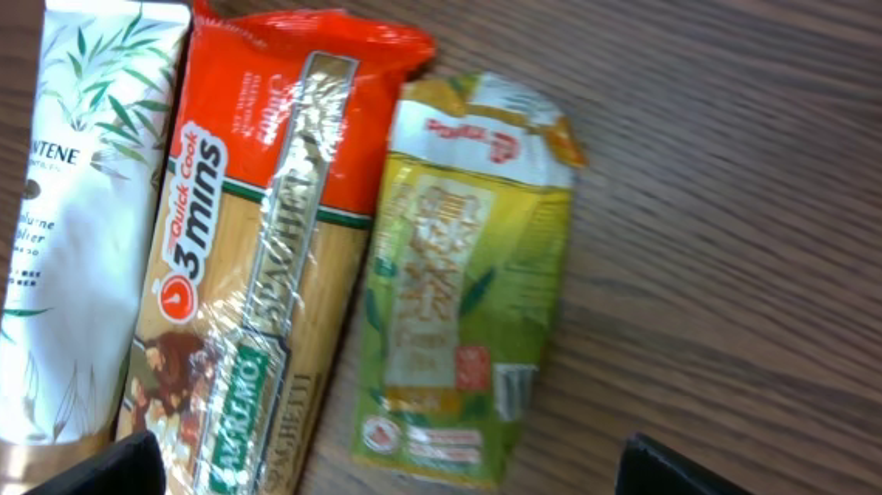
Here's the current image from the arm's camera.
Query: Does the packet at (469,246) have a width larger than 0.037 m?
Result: Yes.
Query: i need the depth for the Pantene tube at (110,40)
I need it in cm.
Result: 18.8 cm.
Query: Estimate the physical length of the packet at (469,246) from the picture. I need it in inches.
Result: 5.2 in.
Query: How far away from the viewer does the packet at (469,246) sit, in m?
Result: 0.159 m.
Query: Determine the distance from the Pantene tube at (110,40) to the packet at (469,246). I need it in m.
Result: 0.156 m.
